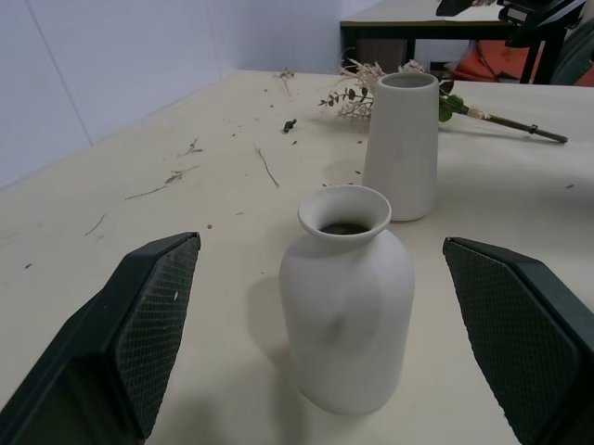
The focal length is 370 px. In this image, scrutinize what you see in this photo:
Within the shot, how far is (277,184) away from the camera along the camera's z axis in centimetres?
45.4

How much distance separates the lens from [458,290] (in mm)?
98

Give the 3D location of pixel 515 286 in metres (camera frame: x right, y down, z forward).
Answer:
(0.044, 0.012, 0.073)

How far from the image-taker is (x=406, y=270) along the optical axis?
0.180m

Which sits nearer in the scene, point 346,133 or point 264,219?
point 264,219

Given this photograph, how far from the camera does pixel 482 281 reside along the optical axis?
0.085 metres

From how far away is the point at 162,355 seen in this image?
0.248ft

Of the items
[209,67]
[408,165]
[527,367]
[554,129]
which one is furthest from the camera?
[209,67]

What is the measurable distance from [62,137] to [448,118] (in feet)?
1.980

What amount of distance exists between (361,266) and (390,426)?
10.9 centimetres

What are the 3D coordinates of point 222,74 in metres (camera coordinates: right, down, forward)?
(-0.174, -0.348, 0.846)

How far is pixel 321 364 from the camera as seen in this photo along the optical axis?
7.71 inches

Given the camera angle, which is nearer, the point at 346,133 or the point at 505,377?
the point at 505,377

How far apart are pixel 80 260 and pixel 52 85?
1.120 ft

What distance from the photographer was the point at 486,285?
8.3 centimetres

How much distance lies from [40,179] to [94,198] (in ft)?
0.469

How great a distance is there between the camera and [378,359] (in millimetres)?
191

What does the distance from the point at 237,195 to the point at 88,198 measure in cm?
20.0

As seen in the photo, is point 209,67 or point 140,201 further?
point 209,67

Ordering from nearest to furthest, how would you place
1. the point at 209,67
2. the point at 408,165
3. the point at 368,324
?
the point at 368,324 < the point at 408,165 < the point at 209,67

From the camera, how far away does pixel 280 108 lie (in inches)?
26.82

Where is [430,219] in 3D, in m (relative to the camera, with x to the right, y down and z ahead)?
(0.134, -0.005, 0.369)

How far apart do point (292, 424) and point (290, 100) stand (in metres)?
0.619
